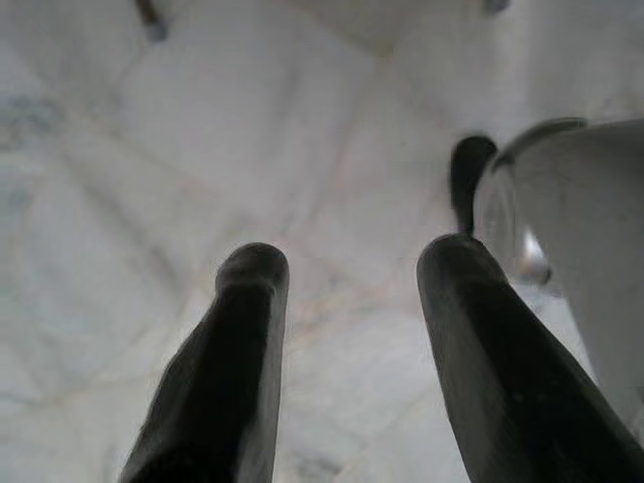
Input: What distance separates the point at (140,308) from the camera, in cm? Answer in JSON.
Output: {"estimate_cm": 63.8}
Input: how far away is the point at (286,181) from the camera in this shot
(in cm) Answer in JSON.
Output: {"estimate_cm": 57.2}
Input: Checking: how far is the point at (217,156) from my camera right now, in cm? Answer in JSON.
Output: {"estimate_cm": 57.3}
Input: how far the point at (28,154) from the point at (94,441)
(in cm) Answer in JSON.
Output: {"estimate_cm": 49.2}
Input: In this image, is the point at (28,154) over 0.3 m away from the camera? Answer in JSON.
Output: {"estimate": true}
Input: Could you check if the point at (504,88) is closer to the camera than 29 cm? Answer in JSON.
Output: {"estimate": false}
